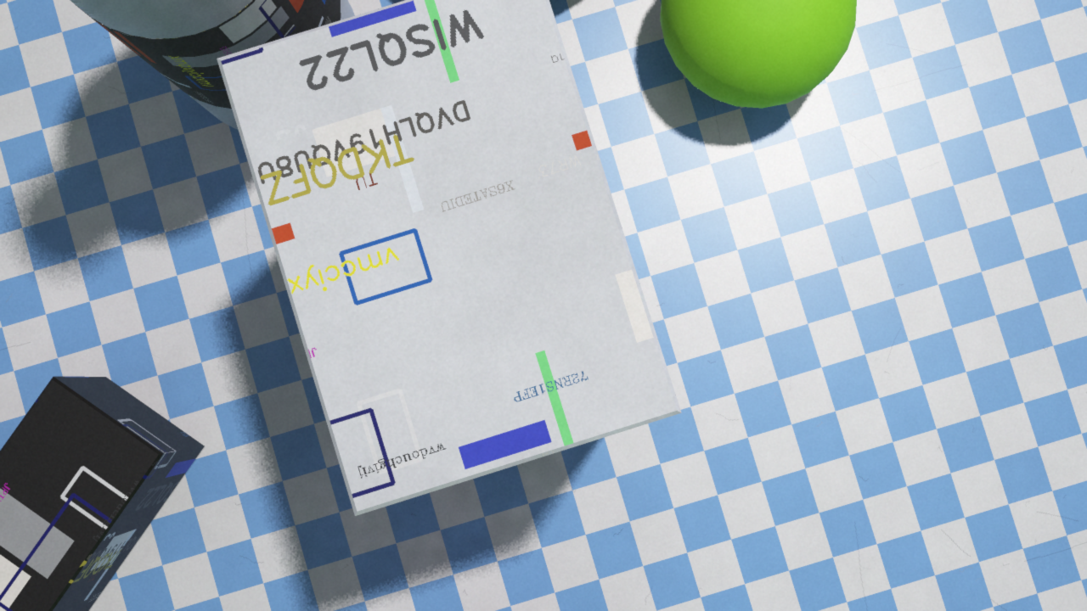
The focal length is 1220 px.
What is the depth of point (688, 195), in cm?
40.5
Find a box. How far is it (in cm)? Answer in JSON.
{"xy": [446, 242], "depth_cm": 24.3}
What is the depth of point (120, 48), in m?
0.41
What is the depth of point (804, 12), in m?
0.35
